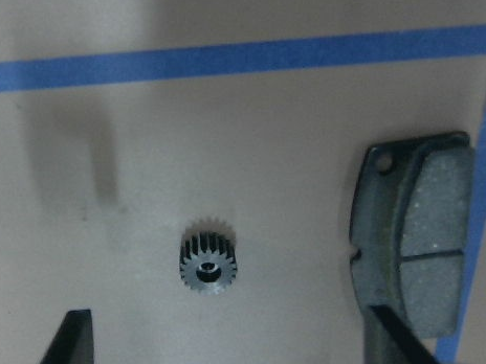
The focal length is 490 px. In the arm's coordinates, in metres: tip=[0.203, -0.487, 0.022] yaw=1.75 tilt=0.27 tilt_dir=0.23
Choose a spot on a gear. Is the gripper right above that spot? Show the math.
Gear: pixel (206, 259)
Going straight down, the gripper lands at: (220, 279)
Error right in the image: about -0.004 m
Error up in the image: about 0.009 m
Image right, in the arm's axes = (cos(yaw), sin(yaw)) = (cos(1.75), sin(1.75)) = (-0.178, 0.984)
Image up, in the arm's axes = (-sin(yaw), cos(yaw)) = (-0.984, -0.178)
Move = error right * image right + error up * image up = -0.004 * (-0.178, 0.984) + 0.009 * (-0.984, -0.178) = (-0.008, -0.006) m
Target = tip + move = (0.203, -0.487) + (-0.008, -0.006) = (0.195, -0.493) m
Length of the move = sqrt((-0.008)^2 + (-0.006)^2) = 0.010 m
Lined up (within 0.02 m)? 0.010 < 0.02, so yes
